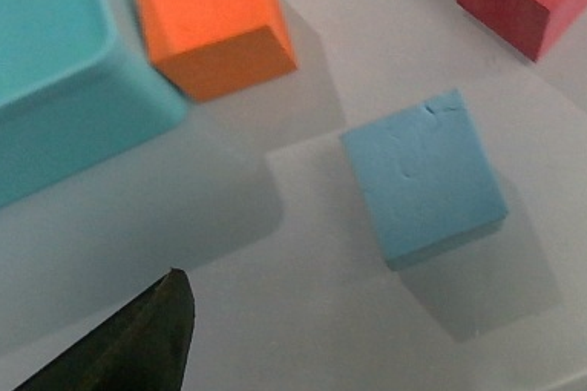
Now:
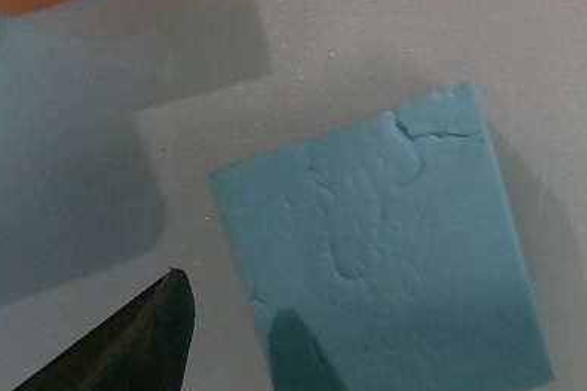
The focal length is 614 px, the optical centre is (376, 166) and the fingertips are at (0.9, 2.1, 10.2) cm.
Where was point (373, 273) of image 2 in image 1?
[419, 173]
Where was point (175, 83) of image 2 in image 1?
[291, 135]
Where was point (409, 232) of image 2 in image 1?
[435, 153]
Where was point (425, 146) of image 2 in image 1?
[439, 115]
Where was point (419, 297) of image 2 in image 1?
[441, 182]
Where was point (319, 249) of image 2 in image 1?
[394, 165]
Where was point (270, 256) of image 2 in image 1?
[371, 171]
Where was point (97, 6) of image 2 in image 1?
[248, 96]
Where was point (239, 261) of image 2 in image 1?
[357, 174]
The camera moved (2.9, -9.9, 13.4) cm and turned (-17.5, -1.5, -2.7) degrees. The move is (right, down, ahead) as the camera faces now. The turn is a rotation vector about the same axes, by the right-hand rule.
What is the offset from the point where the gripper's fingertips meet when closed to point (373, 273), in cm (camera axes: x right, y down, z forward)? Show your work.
Match in image 1: (419, 173)
Lens distortion: small
Without the rotation = (419, 173) rotated by (17.5, 1.5, 2.7) degrees = (442, -17)
Shift in y = -17 - 273 = -290 px
Pixels from centre = -17 - 166 = -183 px
Depth = (focal length * move down - pixels from centre * move ahead) / shift = (614 * (-9.9) - (-183) * 13.4) / (-290) = (-6078.6 - (-2452.2)) / (-290) = -3626.4 / (-290) = 12.5 cm
Right of the camera = (x - centre x) * depth / focal length = (373 - 376) * 12.5 / 614 = -0.1 cm
Down from the camera = (y - centre y) * depth / focal length = (273 - 166) * 12.5 / 614 = 2.2 cm
From the fingertips = (right, down, depth) - fingertips = (-0.1, 2.2, 12.5) - (0.9, 2.1, 10.2) = (-1.0, 0.1, 2.3) cm
Between the fingers? no
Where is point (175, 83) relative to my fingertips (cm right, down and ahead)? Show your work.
Match in image 1: (291, 135)
Lens distortion: small
Without the rotation = (291, 135) rotated by (17.5, 1.5, 2.7) degrees = (309, -66)
Shift in y = -66 - 83 = -149 px
Pixels from centre = -66 - 166 = -232 px
Depth = (focal length * move down - pixels from centre * move ahead) / shift = (614 * (-9.9) - (-232) * 13.4) / (-149) = (-6078.6 - (-3108.8)) / (-149) = -2969.8 / (-149) = 19.9 cm
Right of the camera = (x - centre x) * depth / focal length = (175 - 376) * 19.9 / 614 = -6.5 cm
Down from the camera = (y - centre y) * depth / focal length = (83 - 166) * 19.9 / 614 = -2.7 cm
From the fingertips = (right, down, depth) - fingertips = (-6.5, -2.7, 19.9) - (0.9, 2.1, 10.2) = (-7.4, -4.8, 9.7) cm
Between the fingers? no
